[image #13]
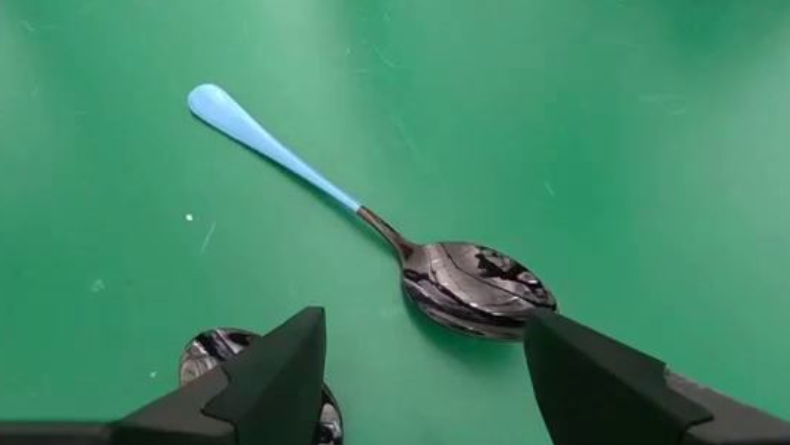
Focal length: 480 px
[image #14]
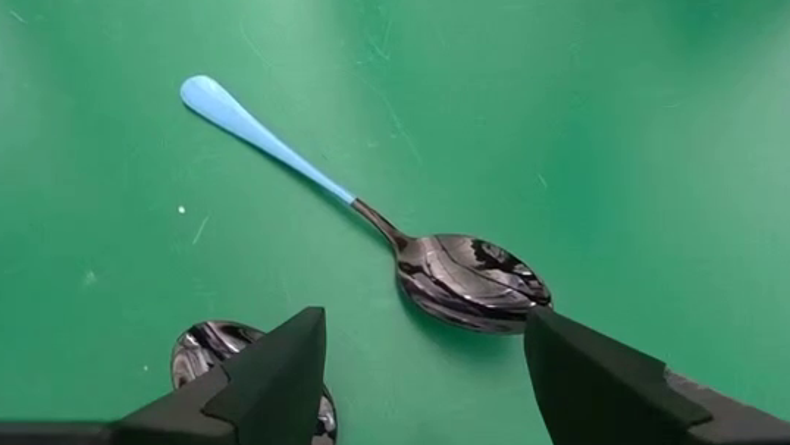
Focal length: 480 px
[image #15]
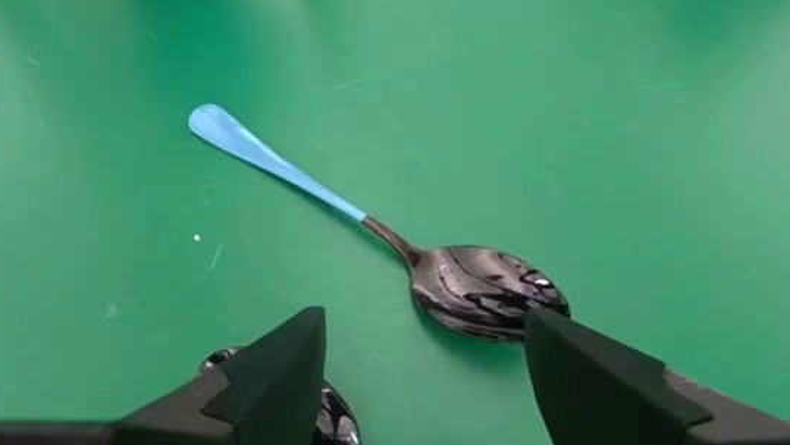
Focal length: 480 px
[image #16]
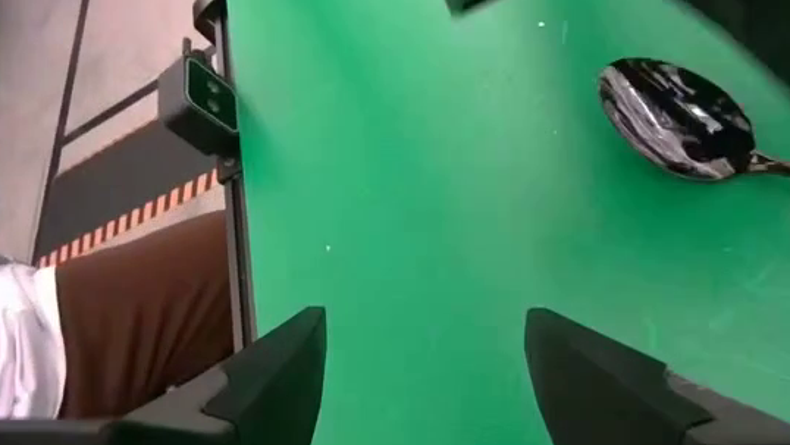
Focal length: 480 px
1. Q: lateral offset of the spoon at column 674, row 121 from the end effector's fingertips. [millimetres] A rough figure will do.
Centering the tool tip on the spoon at column 674, row 121 calls for a sideways translation of 101 millimetres to the right.
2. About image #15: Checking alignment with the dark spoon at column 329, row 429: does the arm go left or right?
Horizontally, the dark spoon at column 329, row 429 is offset from the gripper to the left.
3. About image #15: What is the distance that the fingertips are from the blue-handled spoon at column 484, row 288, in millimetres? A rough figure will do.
Measured at the fingertips, my distance to the blue-handled spoon at column 484, row 288 is 76 millimetres.
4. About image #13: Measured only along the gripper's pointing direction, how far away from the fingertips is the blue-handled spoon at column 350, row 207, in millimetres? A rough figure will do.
The approach depth from the fingertips to the blue-handled spoon at column 350, row 207 is about 106 millimetres.
